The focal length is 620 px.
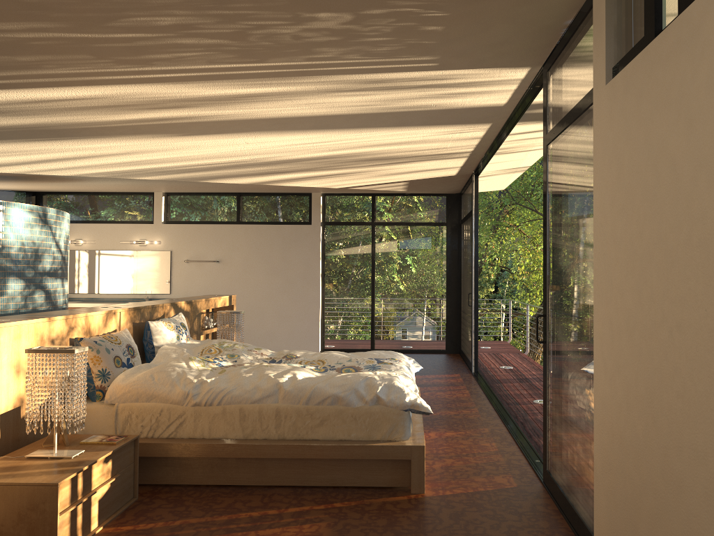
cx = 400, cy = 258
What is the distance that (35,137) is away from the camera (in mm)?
3588

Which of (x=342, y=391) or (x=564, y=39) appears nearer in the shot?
(x=564, y=39)

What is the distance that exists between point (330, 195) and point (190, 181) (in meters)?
4.09

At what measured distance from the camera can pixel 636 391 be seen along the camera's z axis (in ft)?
6.83

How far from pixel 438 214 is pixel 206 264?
3.67 metres

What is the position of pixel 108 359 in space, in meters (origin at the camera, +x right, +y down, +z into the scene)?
(-1.78, 0.61, 3.75)

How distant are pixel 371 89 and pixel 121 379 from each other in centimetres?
228

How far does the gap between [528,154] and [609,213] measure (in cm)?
476

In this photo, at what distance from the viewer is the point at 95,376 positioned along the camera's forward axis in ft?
12.0

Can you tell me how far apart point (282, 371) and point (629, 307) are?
2.38m

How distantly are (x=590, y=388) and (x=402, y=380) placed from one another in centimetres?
144

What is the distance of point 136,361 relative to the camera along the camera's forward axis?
13.3 feet

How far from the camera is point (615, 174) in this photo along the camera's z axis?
231 cm

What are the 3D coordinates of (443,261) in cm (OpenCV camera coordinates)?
(67, 4, 959)

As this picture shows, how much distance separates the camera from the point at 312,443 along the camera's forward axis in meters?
3.49

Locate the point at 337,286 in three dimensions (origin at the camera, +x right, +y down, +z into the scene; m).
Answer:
(-0.98, 0.43, 9.60)

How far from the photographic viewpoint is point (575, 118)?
2.96 m

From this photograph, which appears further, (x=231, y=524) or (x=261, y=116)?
(x=261, y=116)

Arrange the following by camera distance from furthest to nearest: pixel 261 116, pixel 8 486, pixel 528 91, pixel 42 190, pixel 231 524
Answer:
pixel 42 190, pixel 528 91, pixel 261 116, pixel 231 524, pixel 8 486

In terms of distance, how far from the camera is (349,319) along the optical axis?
9.58 meters

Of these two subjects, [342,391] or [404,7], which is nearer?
[404,7]

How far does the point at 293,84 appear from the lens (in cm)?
335

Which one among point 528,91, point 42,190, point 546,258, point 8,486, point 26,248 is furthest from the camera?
point 42,190
